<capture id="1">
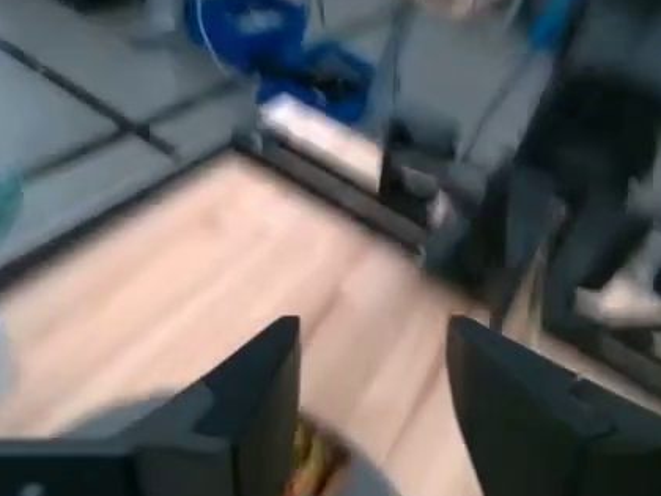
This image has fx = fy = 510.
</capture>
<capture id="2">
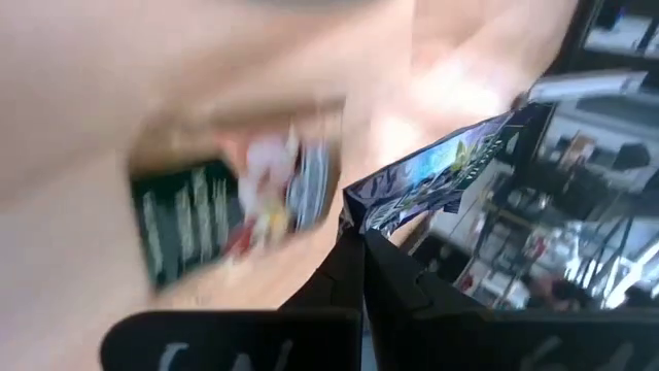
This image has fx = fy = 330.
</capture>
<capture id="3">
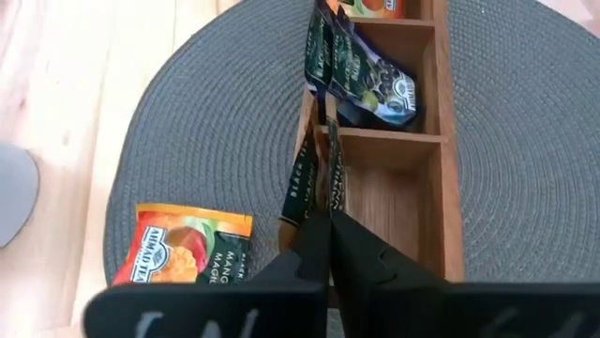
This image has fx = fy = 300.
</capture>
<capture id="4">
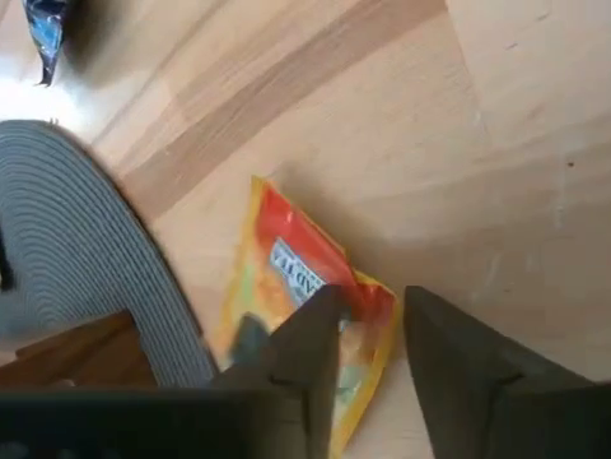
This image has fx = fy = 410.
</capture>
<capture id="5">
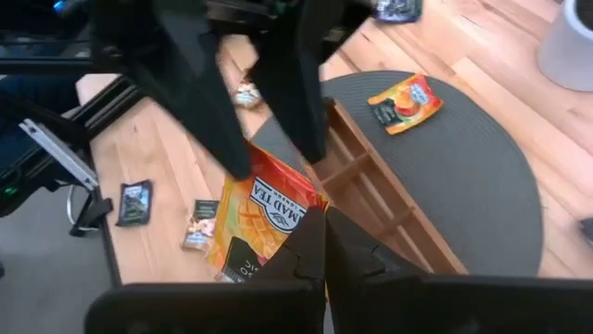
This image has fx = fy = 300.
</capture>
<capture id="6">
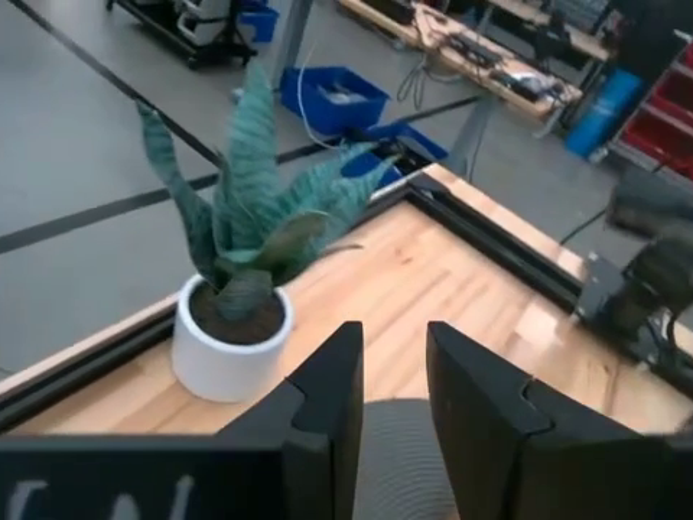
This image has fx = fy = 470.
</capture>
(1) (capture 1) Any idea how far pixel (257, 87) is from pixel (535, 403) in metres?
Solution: 2.46 m
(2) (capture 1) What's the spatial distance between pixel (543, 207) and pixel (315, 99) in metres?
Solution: 2.15 m
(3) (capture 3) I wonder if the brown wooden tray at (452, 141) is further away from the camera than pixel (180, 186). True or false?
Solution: false
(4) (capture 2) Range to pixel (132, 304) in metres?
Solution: 0.10 m
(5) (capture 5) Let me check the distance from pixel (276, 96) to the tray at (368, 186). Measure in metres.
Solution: 0.24 m
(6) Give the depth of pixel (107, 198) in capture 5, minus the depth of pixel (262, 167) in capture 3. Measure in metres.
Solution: 0.32 m
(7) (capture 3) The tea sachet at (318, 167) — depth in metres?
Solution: 0.12 m
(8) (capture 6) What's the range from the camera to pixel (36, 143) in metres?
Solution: 1.87 m
